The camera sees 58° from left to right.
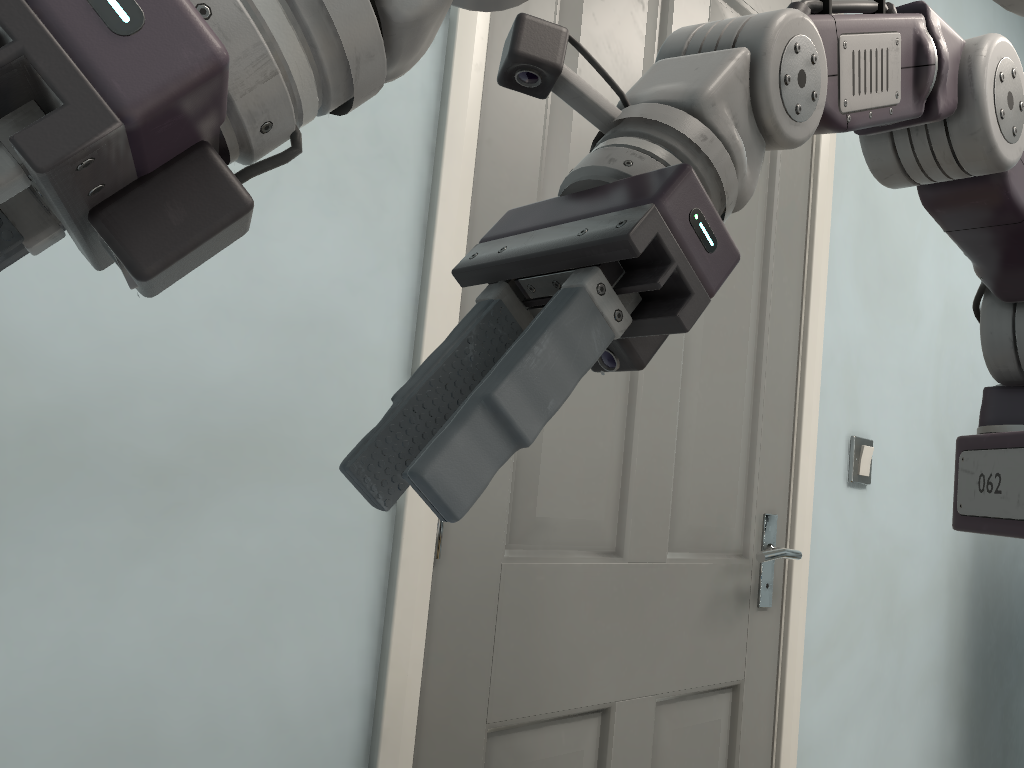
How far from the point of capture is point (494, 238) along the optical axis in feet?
1.351

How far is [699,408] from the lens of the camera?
4.462 feet

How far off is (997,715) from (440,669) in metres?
1.950

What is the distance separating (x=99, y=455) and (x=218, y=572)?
0.484 ft

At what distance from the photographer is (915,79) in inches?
21.32

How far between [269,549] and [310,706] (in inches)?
6.27

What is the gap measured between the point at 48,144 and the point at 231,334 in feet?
2.110

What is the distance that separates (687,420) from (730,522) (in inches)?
7.70

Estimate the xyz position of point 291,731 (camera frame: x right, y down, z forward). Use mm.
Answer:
(-204, 321, 854)

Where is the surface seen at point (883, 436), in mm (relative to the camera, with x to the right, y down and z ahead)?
(734, 104, 1826)

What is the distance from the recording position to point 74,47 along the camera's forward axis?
0.617 ft

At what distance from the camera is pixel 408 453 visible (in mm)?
355

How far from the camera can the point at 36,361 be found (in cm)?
69.5

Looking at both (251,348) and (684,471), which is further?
(684,471)

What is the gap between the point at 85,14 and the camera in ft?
0.620

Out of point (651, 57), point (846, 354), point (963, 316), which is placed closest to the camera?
point (651, 57)

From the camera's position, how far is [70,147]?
0.187 meters

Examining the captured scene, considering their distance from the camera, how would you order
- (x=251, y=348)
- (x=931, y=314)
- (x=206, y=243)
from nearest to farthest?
(x=206, y=243)
(x=251, y=348)
(x=931, y=314)

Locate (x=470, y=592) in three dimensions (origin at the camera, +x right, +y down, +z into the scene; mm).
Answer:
(-46, 230, 1020)

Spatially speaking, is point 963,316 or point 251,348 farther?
point 963,316

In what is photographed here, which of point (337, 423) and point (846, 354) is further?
point (846, 354)

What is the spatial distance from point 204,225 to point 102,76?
0.049 metres

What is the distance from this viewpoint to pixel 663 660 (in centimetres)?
128.7
